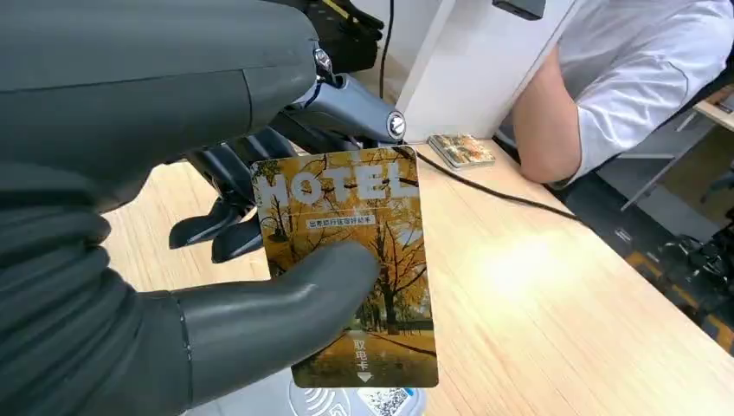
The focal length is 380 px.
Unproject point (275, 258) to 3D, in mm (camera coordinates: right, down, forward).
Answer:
(-33, 18, 136)

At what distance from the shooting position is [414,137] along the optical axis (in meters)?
0.474

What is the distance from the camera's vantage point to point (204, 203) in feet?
0.840

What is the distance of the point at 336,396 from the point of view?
185mm

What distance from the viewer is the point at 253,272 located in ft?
0.773

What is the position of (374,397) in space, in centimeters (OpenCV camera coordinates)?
(0.4, 9.6, 19.2)

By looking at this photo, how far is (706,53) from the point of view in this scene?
0.485m

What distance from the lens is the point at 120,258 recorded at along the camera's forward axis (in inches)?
8.03

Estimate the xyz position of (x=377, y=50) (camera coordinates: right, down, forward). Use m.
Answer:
(0.016, -0.227, 0.536)

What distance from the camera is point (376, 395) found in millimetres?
193

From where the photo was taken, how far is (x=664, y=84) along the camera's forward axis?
0.482 m

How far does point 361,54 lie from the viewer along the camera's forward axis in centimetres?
51.7
